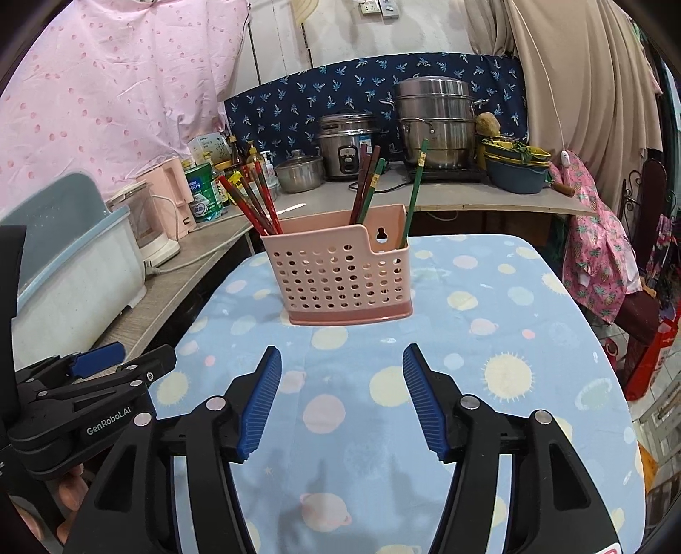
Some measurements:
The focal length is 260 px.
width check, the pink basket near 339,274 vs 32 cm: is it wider no
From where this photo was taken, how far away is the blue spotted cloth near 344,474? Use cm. about 20.7 cm
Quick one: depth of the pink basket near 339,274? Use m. about 0.336 m
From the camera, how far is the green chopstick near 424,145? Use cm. about 29.5 cm
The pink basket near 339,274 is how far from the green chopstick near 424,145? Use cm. about 20.4 cm
